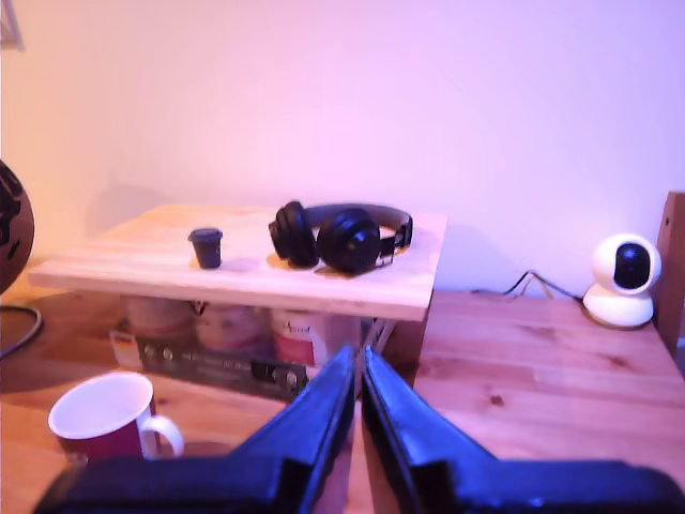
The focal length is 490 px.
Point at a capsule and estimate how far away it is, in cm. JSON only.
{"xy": [207, 247], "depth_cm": 53.5}
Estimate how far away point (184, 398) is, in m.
0.560
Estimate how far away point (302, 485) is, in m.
0.066
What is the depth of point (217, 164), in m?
0.806
